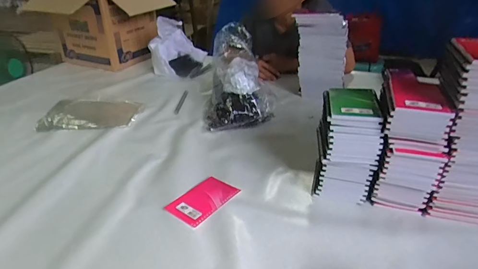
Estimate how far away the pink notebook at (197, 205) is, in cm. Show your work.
Edges: (164, 208), (240, 190)
Physical span: about 15.0 cm
Span in pixels = sqrt((240 - 164)^2 + (208 - 190)^2) = 78 px
Focal length: about 330 px
Depth = focal length * physical span / span in pixels = 330 * 15.0 / 78 = 63.5 cm
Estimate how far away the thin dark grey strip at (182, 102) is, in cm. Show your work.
Edges: (187, 90), (174, 114)
Physical span: about 8.5 cm
Span in pixels = sqrt((187 - 174)^2 + (114 - 90)^2) = 27 px
Depth = focal length * physical span / span in pixels = 330 * 8.5 / 27 = 103.9 cm
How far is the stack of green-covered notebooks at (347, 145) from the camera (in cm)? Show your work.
Edges: (354, 88), (344, 202)
Physical span: about 21.7 cm
Span in pixels = sqrt((354 - 344)^2 + (202 - 88)^2) = 114 px
Depth = focal length * physical span / span in pixels = 330 * 21.7 / 114 = 62.8 cm
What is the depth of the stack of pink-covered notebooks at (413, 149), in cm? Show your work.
Edges: (412, 72), (391, 207)
Physical span: about 24.9 cm
Span in pixels = sqrt((412 - 391)^2 + (207 - 72)^2) = 137 px
Depth = focal length * physical span / span in pixels = 330 * 24.9 / 137 = 60.0 cm
